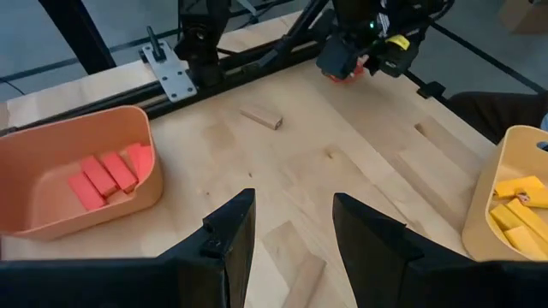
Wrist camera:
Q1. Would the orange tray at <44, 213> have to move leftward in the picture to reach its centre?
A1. no

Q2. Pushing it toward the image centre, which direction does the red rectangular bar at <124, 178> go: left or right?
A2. right

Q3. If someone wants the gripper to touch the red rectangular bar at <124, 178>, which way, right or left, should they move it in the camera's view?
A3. left

